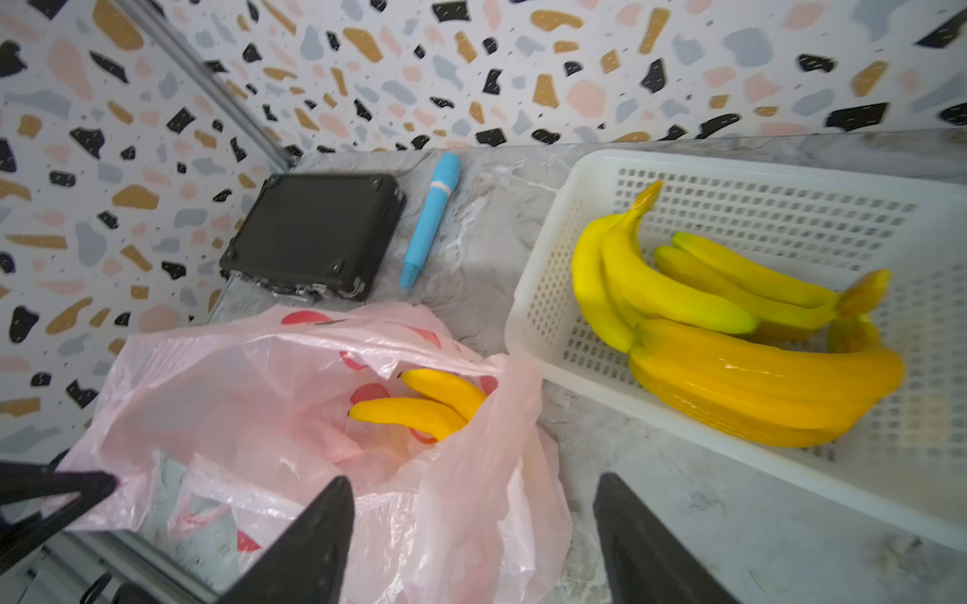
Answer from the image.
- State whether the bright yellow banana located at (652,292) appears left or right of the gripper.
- Right.
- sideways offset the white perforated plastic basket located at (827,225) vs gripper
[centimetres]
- 34.3 centimetres to the right.
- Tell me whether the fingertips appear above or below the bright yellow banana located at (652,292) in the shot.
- Below.
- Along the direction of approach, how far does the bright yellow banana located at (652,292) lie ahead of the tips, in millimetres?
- 229 millimetres.
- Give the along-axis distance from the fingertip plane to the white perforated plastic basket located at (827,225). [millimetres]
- 268 millimetres.
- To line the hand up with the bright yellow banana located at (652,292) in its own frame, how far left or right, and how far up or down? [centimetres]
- 16.5 centimetres to the right / 5.0 centimetres down.
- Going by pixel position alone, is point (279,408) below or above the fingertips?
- Above.
